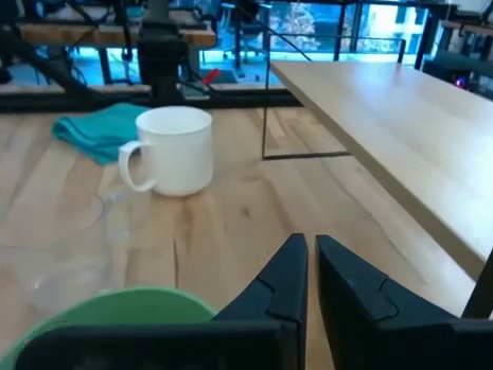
From the camera's view, which side of the gripper is the cup not on, left or right? Format: JSON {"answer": "right"}
If a wipe transition reveals the image starting from the right edge, is the gripper revealed before or after the handle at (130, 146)? Format: JSON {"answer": "before"}
Suppose a toy car drives from the handle straight to the photo's left side. Does it have to cross the middle of the photo? Format: JSON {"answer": "no"}
